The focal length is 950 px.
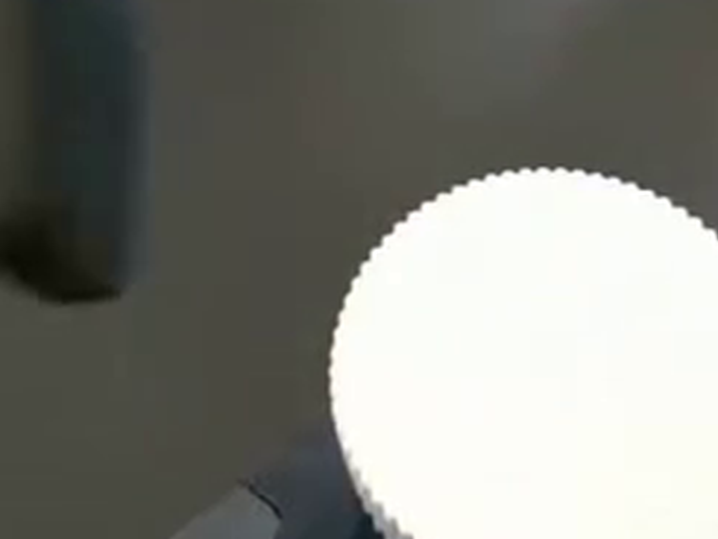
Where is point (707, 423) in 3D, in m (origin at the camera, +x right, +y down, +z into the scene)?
(0.023, 0.010, 0.061)

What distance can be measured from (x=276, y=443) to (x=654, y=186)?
146 millimetres

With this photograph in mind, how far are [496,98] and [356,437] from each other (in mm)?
271

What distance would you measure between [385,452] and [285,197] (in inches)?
9.19

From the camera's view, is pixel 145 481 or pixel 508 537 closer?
pixel 508 537

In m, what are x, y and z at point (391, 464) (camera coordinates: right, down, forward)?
(0.002, 0.012, 0.061)

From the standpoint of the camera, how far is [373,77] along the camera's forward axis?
1.063 ft

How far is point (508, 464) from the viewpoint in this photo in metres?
0.060

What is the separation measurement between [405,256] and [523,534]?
2.0 cm

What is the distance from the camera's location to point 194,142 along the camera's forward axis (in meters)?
0.303

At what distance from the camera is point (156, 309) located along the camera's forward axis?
264mm

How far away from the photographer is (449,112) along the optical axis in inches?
12.40

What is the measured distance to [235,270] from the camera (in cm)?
27.4

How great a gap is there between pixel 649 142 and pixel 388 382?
0.883ft

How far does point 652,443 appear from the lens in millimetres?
61

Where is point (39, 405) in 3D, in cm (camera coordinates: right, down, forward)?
(-8.1, 3.5, 24.6)

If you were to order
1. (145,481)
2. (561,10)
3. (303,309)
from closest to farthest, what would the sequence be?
(145,481) → (303,309) → (561,10)

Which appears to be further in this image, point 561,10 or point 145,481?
point 561,10

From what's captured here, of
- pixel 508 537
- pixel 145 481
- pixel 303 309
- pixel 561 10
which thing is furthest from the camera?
pixel 561 10

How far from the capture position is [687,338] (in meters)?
0.063

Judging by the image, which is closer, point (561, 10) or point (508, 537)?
point (508, 537)

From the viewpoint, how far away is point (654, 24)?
34.6 cm

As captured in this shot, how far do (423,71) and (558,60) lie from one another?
0.049 m
